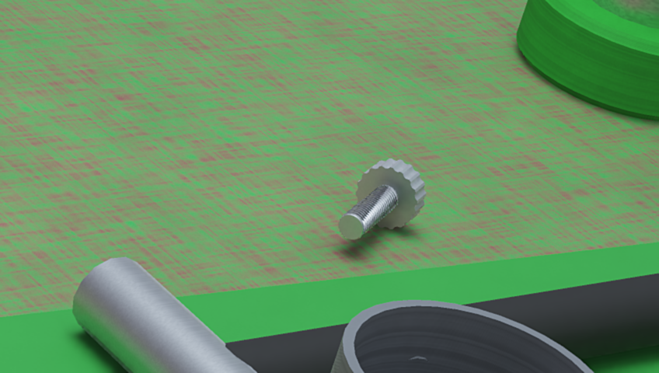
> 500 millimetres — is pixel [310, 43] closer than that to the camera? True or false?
false
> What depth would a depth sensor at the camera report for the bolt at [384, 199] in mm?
1022 millimetres
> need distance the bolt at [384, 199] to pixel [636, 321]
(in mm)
102 millimetres
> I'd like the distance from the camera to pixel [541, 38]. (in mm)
1201 millimetres
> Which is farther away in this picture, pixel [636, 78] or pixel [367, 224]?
pixel [636, 78]
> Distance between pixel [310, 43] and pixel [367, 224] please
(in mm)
177 millimetres
